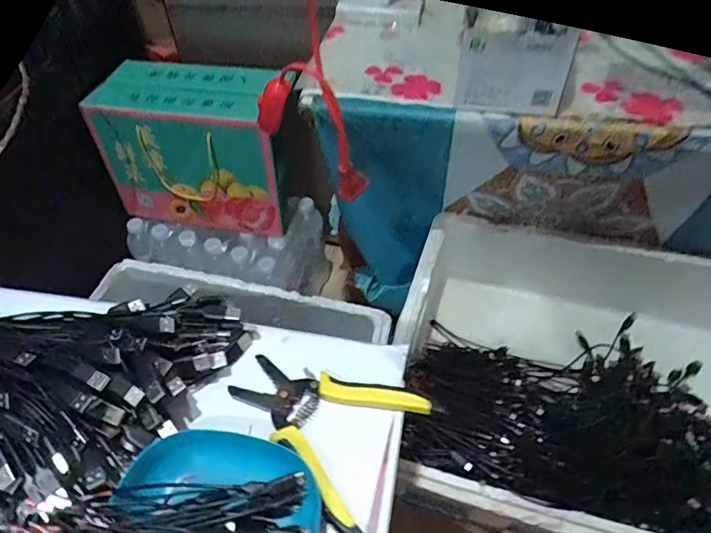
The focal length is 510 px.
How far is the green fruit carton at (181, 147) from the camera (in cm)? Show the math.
Endpoints: (95, 145), (270, 145)
Physical size ≈ 31.4 cm
Size in the image = 270 - 95 = 175 px
Distance = focal length × physical size / size in the image = 510 × 31.4 / 175 = 91.5 cm
